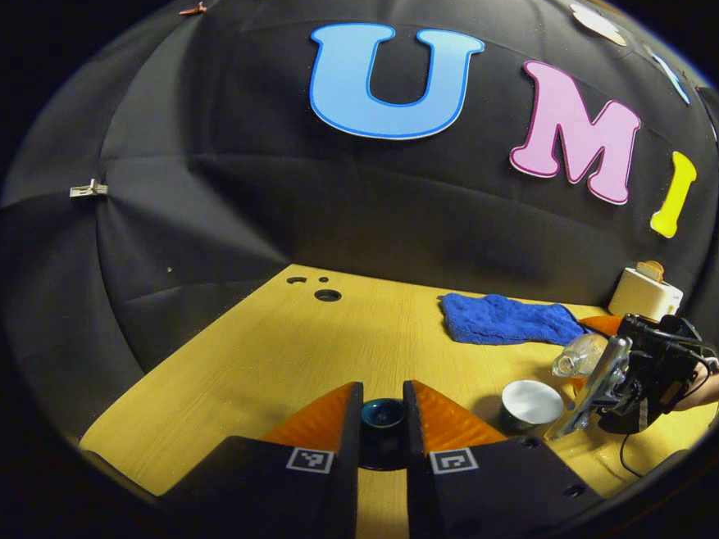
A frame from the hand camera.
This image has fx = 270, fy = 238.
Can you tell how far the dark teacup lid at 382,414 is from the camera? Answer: 10.9 cm
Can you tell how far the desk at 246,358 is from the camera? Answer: 30.8 cm
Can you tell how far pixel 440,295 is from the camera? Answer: 57.2 cm
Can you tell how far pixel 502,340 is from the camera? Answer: 39.3 cm
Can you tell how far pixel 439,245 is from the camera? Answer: 53.1 cm
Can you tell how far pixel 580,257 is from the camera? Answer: 46.5 cm
